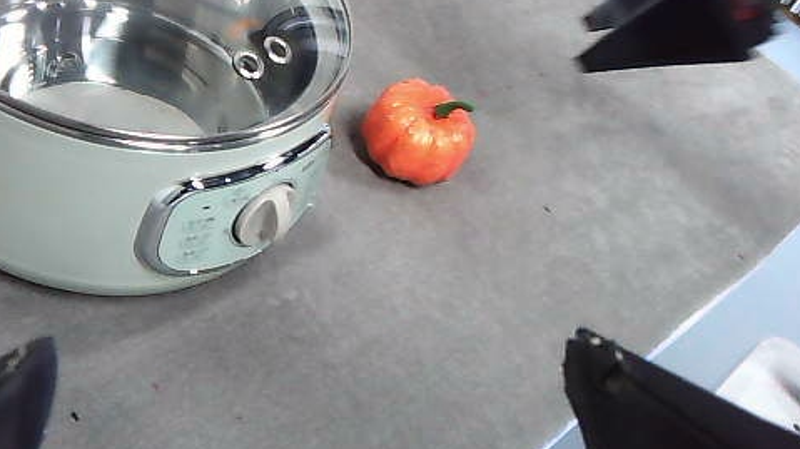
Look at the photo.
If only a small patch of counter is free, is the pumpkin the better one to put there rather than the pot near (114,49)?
Yes.
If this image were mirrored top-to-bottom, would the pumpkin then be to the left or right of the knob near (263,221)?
Right.
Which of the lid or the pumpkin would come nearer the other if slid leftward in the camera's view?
The pumpkin.
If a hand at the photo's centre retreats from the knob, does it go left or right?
Right.
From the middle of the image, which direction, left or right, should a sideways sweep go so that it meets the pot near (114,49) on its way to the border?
Left.
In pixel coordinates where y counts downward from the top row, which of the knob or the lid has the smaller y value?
The lid.
